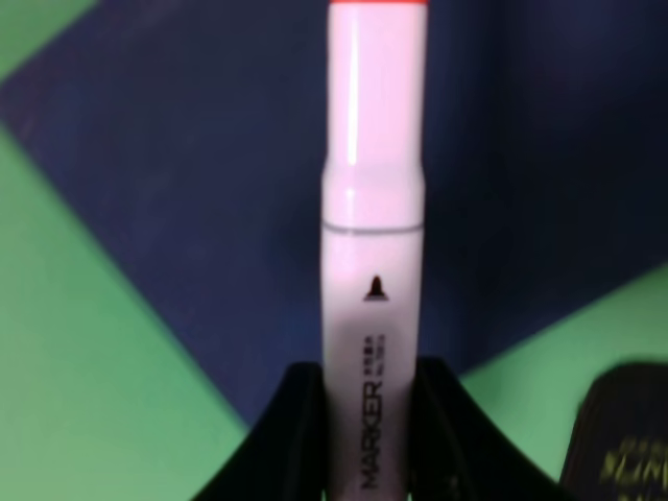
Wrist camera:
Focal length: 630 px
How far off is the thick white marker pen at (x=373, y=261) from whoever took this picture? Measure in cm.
roughly 10 centimeters
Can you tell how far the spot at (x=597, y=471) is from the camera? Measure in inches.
roughly 9 inches
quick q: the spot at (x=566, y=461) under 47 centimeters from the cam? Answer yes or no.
yes
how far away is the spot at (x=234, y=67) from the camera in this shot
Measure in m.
roughly 0.20 meters
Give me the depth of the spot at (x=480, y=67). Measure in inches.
roughly 8 inches
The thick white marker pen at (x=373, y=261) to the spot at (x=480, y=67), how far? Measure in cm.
roughly 12 centimeters
